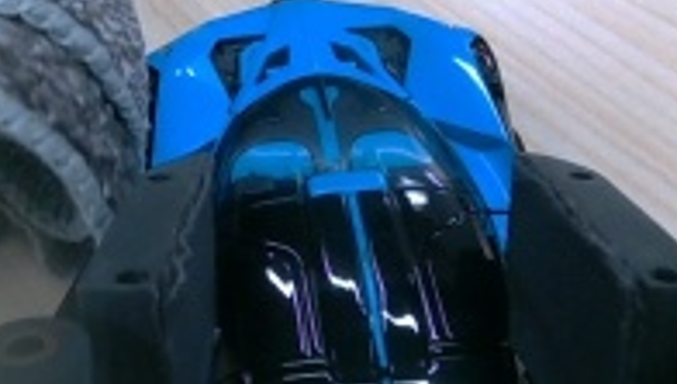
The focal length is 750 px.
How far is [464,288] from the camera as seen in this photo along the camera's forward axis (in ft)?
0.290

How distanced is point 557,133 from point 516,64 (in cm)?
2.1

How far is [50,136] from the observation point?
3.51 inches

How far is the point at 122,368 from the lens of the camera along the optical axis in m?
0.067

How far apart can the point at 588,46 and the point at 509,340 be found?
10.7 centimetres

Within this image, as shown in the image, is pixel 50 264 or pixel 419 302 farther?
pixel 50 264

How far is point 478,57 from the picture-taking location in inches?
5.15

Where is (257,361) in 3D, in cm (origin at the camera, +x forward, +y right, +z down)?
(8.2, -0.9, 1.8)

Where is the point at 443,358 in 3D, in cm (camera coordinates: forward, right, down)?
(8.3, 1.1, 1.8)

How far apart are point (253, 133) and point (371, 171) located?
25mm

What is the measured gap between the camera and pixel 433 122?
0.117 meters

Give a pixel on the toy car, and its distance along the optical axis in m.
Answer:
(360, 278), 0.086 m

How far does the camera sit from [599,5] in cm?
18.3

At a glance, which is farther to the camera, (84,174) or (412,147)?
(412,147)

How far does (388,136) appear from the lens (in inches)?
4.34

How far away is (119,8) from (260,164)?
0.032 meters

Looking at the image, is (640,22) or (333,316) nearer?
(333,316)

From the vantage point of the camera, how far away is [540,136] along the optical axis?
16.0 cm
